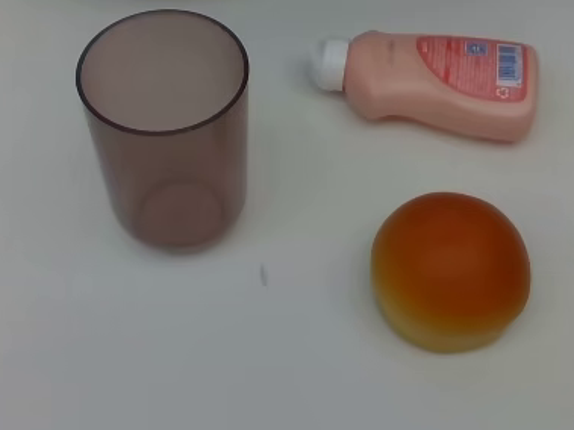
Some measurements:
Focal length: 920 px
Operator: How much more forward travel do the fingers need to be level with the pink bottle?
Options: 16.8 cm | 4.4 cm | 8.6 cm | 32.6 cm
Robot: 32.6 cm
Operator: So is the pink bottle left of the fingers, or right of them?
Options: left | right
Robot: right
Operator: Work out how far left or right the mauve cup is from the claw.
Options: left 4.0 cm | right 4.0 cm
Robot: left 4.0 cm
